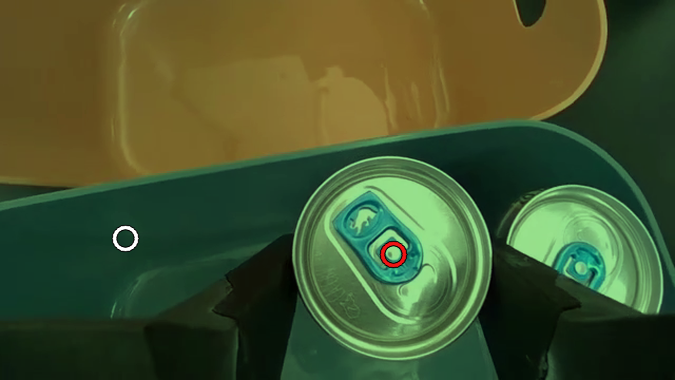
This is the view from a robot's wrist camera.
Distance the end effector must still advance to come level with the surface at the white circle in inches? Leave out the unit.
1.9

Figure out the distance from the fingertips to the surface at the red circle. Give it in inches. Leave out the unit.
0.7

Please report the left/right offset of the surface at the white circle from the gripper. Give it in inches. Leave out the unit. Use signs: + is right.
-4.5

